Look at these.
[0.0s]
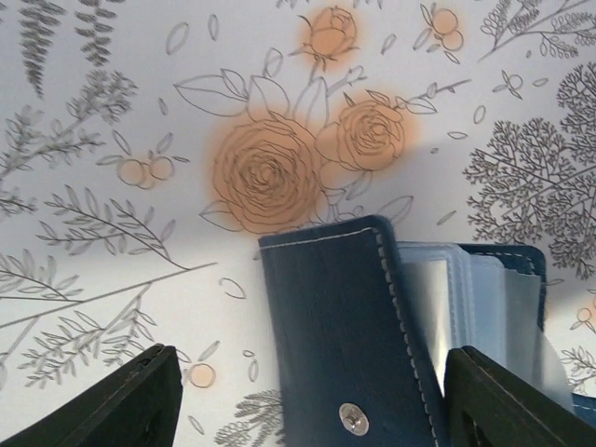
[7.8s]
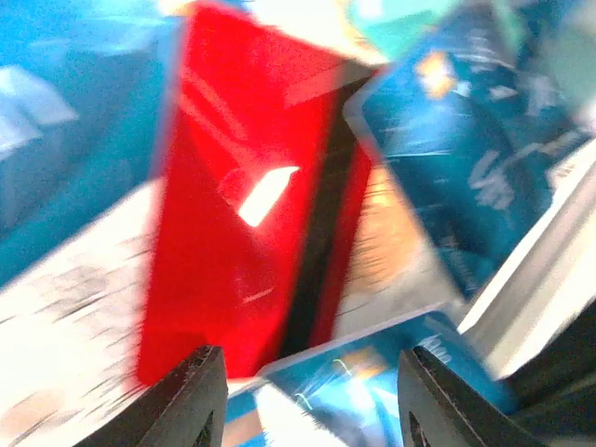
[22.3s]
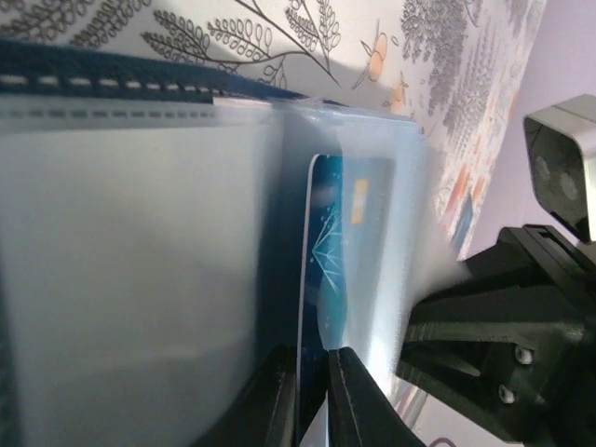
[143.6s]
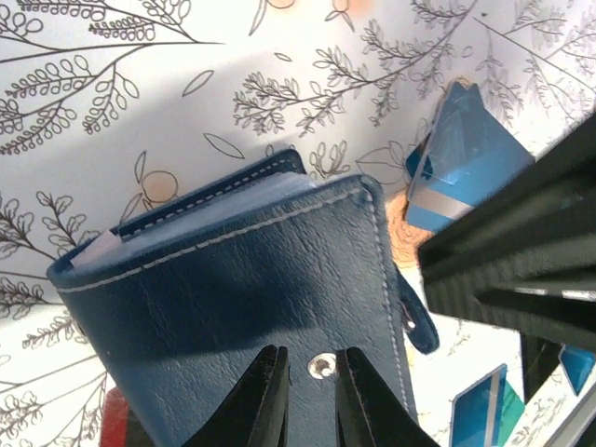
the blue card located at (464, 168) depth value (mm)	179
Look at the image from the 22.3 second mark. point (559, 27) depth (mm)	598
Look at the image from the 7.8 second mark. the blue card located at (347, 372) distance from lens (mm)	120
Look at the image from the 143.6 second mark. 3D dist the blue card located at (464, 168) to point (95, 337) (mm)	157
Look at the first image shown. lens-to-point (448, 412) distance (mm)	85
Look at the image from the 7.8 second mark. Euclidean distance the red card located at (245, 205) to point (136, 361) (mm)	43
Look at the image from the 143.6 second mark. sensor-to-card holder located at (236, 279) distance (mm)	94
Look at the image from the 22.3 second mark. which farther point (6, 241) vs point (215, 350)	point (215, 350)
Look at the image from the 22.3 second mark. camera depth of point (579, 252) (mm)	169
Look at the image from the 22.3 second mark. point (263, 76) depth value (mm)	82
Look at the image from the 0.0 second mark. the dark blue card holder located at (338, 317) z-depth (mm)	105
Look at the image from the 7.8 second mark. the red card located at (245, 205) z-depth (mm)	93
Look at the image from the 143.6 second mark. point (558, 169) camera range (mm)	112
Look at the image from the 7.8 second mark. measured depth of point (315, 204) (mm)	102
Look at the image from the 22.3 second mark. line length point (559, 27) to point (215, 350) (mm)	740
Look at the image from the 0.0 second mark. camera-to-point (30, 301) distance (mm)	141
